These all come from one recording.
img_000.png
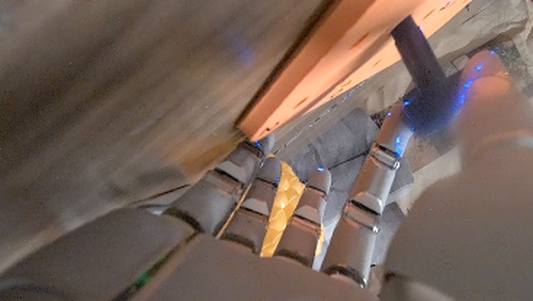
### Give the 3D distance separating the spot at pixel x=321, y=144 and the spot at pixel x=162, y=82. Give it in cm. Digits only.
54.2

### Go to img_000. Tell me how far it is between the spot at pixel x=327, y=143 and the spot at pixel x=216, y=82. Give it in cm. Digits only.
52.0

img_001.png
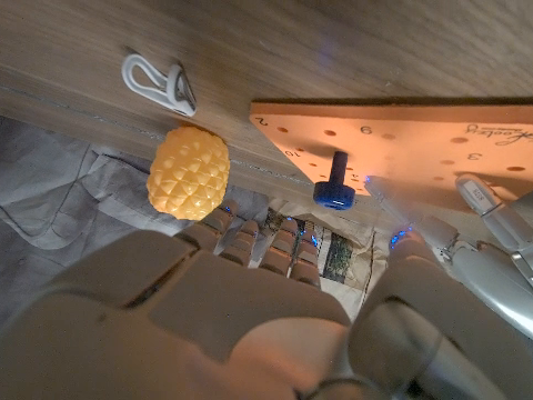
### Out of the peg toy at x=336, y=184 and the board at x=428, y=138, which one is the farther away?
peg toy

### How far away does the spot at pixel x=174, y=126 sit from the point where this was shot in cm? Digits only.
30.2

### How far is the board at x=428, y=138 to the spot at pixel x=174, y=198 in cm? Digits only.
22.9

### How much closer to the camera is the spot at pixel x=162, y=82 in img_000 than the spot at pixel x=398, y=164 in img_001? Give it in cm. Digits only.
11.8

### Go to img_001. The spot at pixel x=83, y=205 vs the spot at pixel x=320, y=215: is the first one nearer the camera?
yes

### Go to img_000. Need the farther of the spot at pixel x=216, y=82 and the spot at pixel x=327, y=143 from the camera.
spot at pixel x=327, y=143

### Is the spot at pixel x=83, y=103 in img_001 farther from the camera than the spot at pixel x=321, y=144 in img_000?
no

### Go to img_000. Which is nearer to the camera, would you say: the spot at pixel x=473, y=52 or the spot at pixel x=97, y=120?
spot at pixel x=97, y=120

